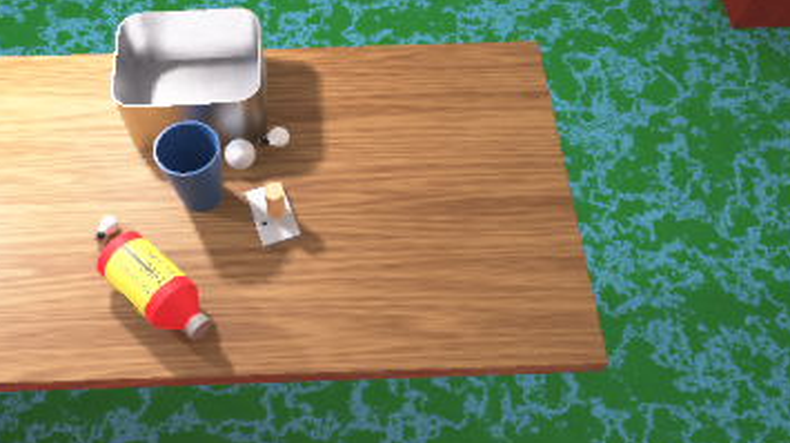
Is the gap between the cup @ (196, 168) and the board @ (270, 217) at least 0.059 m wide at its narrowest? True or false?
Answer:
False
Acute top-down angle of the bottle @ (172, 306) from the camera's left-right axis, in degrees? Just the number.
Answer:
40
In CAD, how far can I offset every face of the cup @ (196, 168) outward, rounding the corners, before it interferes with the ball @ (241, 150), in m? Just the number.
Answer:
0.020
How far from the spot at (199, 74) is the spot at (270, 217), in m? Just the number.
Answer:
0.272
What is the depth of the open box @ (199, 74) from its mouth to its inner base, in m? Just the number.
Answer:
0.093
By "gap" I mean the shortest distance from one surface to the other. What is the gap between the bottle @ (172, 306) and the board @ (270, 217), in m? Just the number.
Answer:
0.101
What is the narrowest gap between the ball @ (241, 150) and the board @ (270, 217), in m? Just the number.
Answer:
0.035
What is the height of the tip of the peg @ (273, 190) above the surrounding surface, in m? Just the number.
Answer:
0.049
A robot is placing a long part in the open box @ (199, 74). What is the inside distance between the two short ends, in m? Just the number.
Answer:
0.187
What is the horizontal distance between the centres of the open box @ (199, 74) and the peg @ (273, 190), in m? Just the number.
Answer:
0.222
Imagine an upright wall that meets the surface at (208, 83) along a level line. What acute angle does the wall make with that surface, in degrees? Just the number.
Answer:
90
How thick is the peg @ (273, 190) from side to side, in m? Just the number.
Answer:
0.024
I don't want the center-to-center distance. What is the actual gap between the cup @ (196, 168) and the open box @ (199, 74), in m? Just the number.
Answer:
0.036
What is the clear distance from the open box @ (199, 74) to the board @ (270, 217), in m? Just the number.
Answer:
0.078
